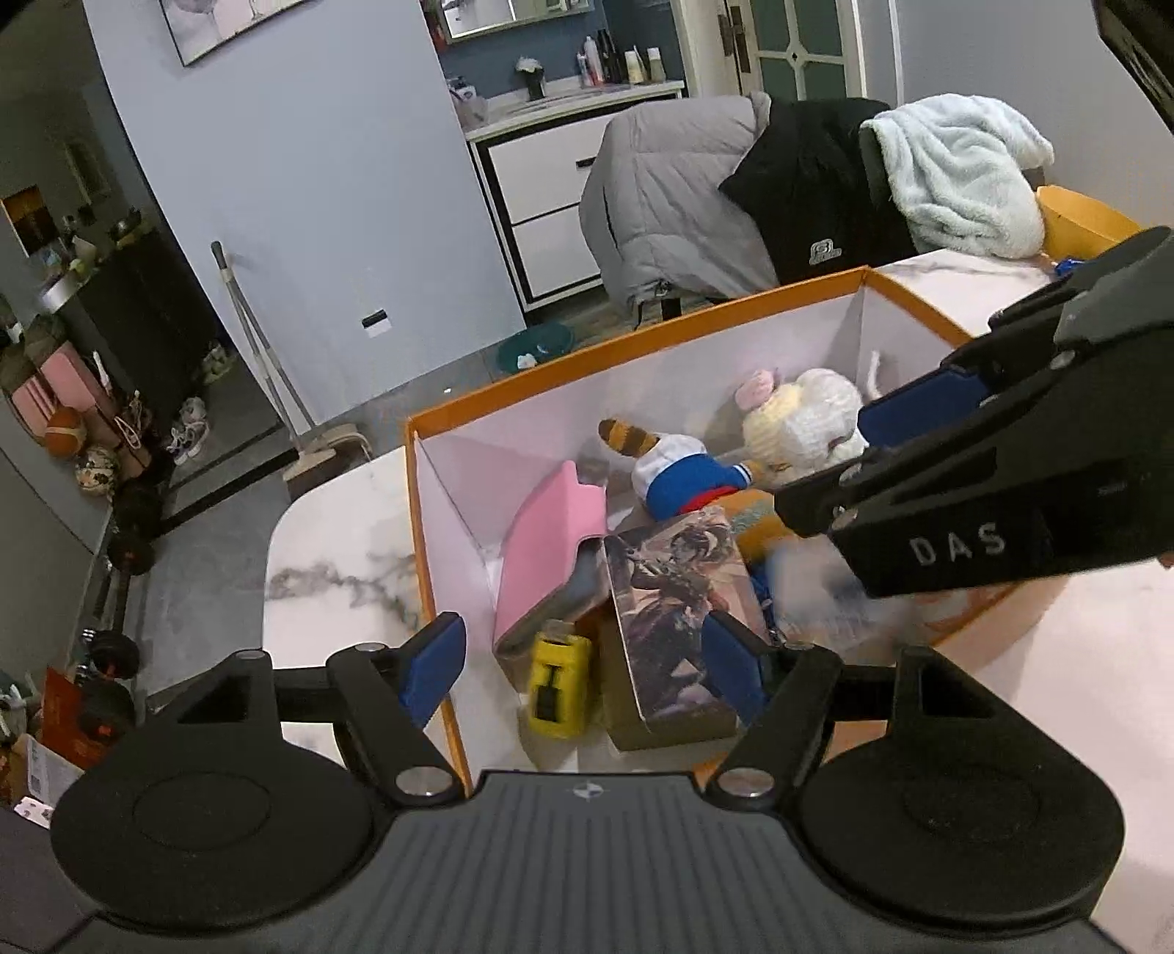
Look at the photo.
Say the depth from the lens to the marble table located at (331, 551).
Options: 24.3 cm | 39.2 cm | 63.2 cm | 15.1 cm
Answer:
39.2 cm
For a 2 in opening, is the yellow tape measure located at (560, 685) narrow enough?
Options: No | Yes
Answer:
Yes
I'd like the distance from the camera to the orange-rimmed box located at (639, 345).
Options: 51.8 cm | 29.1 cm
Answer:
29.1 cm
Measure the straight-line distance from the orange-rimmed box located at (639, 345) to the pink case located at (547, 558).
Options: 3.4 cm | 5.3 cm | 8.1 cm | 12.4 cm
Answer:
12.4 cm
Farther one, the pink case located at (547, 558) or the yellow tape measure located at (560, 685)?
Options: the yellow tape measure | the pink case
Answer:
the pink case
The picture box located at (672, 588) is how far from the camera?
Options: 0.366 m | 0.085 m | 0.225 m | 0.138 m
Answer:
0.225 m
